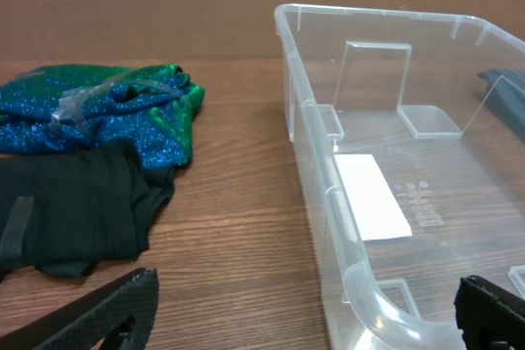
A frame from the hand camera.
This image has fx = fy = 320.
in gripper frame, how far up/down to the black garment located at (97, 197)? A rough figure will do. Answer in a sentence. The gripper's vertical error to the black garment located at (97, 197), expressed in its own frame, is 6cm down.
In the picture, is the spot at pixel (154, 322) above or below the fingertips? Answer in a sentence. In the picture, the spot at pixel (154, 322) is below the fingertips.
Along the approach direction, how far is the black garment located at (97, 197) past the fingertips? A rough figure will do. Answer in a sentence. The remaining forward travel before the fingers are even with the black garment located at (97, 197) is 15cm.
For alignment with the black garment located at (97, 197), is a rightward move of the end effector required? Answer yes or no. No.
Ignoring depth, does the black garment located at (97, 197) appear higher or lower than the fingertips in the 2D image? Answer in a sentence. In the 2D image, the black garment located at (97, 197) appears higher than the fingertips.
